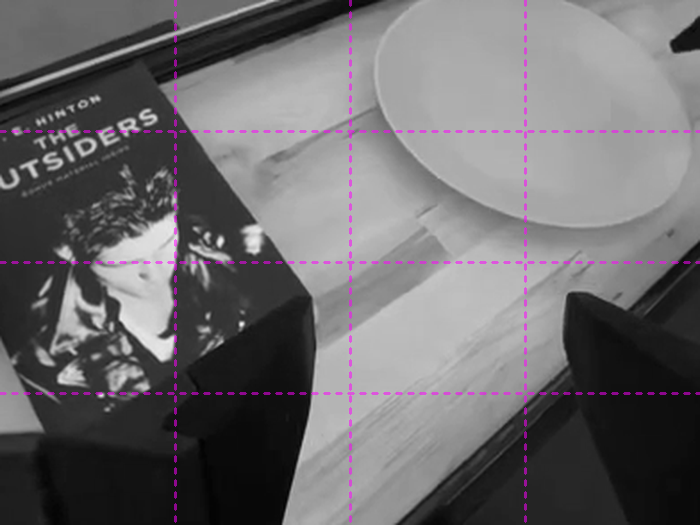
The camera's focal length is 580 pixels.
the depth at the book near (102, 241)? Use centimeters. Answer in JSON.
{"estimate_cm": 33.0}
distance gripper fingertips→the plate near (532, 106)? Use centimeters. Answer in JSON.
{"estimate_cm": 38.9}
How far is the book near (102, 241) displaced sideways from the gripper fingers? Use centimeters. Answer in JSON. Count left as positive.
{"left_cm": 17.3}
